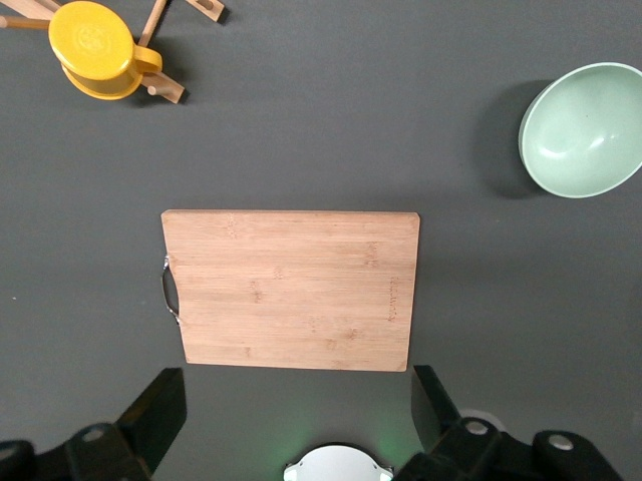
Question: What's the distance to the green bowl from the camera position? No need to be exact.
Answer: 433 mm

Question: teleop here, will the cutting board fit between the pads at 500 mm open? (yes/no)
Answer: yes

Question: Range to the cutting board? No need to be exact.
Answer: 527 mm

